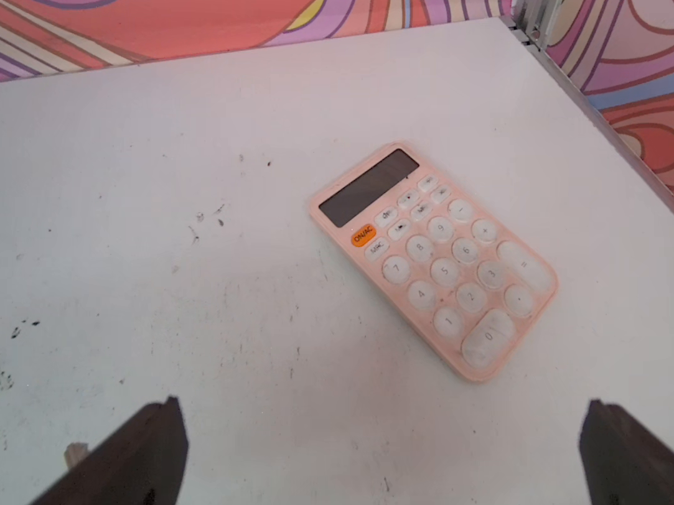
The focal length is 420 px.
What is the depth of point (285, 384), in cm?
21.4
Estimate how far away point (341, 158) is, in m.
0.317
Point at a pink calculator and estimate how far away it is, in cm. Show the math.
Location: (462, 276)
Edge pixels: (352, 168), (522, 338)
Size in the image = sqrt((522 - 352)^2 + (338 - 168)^2) = 240 px
Real size ≈ 14.6 cm
Depth = focal length * real size / size in the image = 420 * 14.6 / 240 = 25.6 cm
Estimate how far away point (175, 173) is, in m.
0.300
